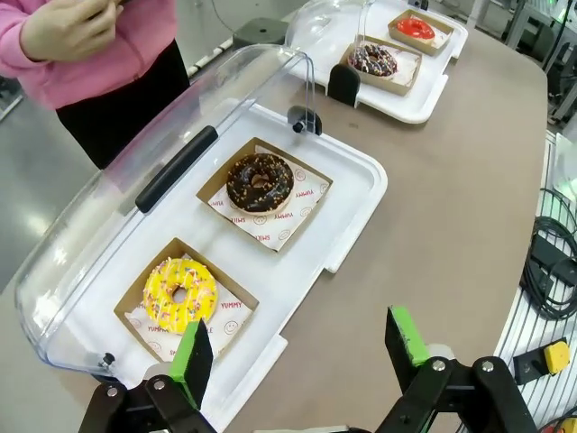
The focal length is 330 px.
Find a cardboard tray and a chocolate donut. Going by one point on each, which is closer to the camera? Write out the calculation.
Cardboard tray: at (177, 248), depth ≈ 40.5 cm
Chocolate donut: at (261, 179), depth ≈ 44.6 cm
Compare the depths: 40.5 < 44.6
Answer: cardboard tray
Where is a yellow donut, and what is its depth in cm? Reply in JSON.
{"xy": [175, 274], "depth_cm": 38.0}
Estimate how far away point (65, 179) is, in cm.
162.8
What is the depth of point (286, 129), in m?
0.505
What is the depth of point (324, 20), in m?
0.485
